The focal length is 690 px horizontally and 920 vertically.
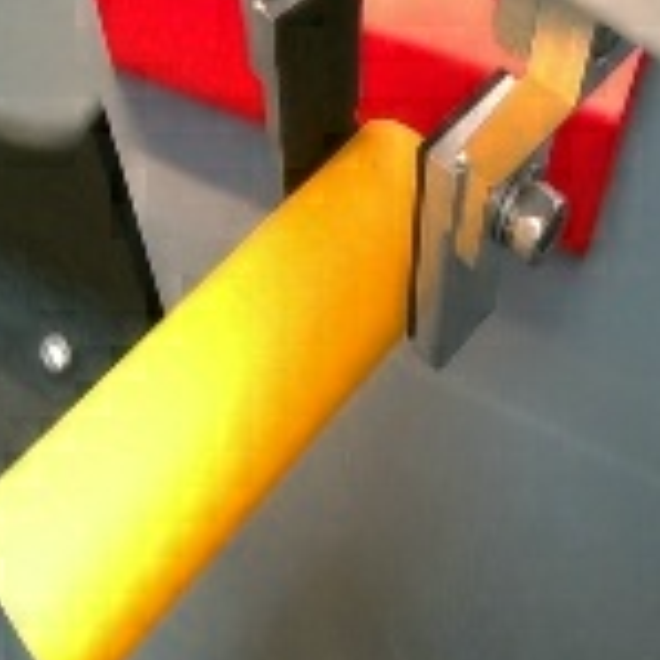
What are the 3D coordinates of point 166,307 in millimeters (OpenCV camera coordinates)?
(-62, -6, 264)

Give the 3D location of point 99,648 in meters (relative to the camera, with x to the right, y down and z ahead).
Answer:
(-0.039, 0.041, 0.116)

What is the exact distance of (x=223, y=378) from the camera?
0.127 metres

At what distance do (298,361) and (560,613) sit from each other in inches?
4.42

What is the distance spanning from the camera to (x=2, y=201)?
0.249 m

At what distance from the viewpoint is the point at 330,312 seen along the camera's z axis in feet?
0.448

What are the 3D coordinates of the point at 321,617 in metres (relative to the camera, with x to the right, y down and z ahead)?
(-0.003, 0.064, 0.201)

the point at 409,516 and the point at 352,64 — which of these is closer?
the point at 352,64

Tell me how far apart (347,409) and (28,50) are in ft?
0.752

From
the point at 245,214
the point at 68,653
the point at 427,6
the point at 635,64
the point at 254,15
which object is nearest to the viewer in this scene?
the point at 68,653

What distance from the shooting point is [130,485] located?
11.9cm

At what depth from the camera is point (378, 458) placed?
22.6cm

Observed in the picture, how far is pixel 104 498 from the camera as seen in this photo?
11.7cm

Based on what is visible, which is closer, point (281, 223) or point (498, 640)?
point (281, 223)

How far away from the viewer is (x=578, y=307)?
0.821ft

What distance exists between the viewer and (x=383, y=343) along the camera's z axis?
146 millimetres

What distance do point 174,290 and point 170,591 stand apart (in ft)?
0.501

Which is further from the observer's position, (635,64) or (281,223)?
(635,64)

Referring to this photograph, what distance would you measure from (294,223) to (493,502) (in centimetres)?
11.0

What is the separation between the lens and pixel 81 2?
36.8cm

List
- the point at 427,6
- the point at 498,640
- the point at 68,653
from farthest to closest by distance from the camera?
the point at 427,6
the point at 498,640
the point at 68,653

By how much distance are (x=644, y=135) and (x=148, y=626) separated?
0.846 feet

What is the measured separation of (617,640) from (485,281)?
103 mm
